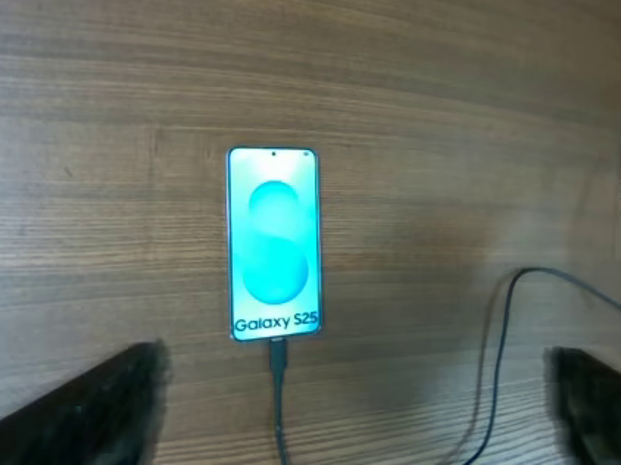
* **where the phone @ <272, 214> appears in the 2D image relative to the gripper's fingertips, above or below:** above
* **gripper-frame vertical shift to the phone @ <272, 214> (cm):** 9.9 down
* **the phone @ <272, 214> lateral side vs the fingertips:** left
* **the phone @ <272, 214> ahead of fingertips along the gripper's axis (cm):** 25.5
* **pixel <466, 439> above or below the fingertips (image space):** below
